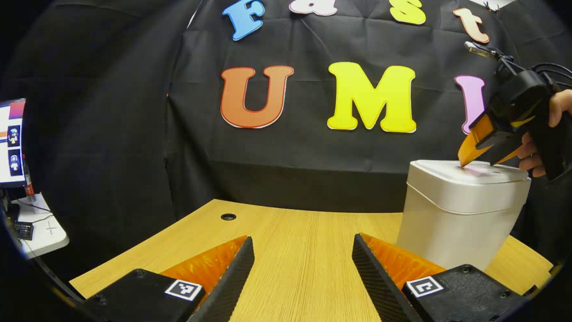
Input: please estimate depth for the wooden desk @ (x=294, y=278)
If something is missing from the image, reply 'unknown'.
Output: 36.9 cm
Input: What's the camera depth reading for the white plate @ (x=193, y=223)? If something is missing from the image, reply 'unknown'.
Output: unknown
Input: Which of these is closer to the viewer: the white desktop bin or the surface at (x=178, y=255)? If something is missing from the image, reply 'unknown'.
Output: the white desktop bin
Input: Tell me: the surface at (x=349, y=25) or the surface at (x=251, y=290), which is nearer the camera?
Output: the surface at (x=251, y=290)
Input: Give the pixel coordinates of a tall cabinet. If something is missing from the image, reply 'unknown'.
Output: unknown
